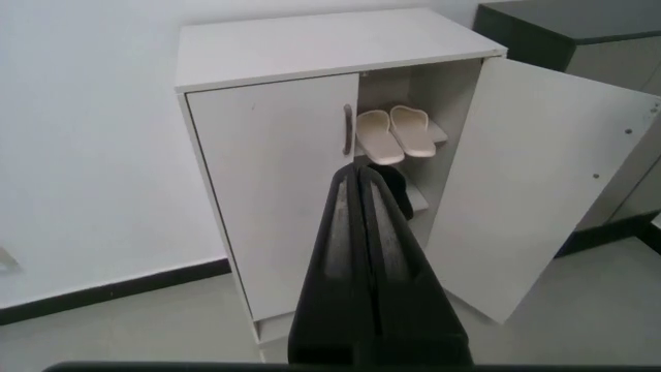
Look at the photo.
Pixel (41, 32) and pixel (123, 205): which is further from the camera?
pixel (123, 205)
Pixel (600, 148) and pixel (537, 177): which is further from the camera?
pixel (537, 177)
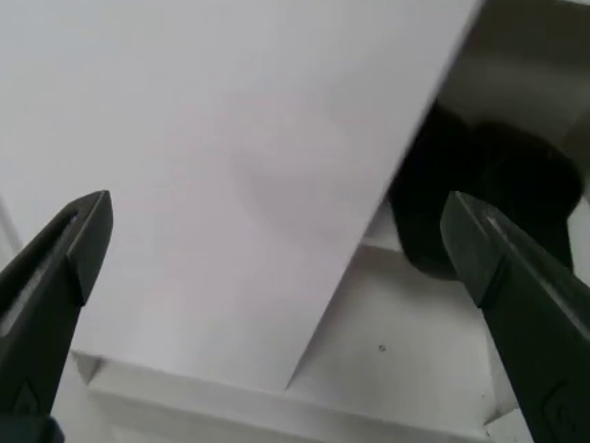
Pixel (214, 111) and pixel (248, 413): which is further from the camera?
pixel (248, 413)
Pixel (207, 401) and pixel (307, 26): which is further from the camera?
pixel (207, 401)
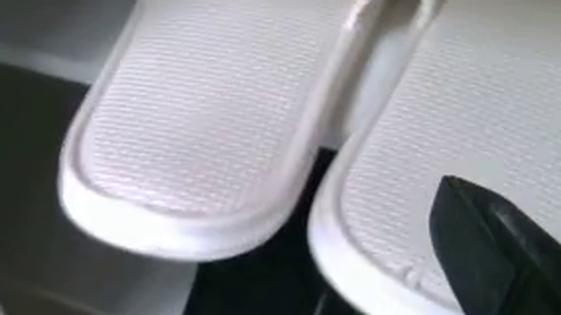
Pixel (378, 10) and pixel (428, 188): which is further from the camera?
pixel (378, 10)
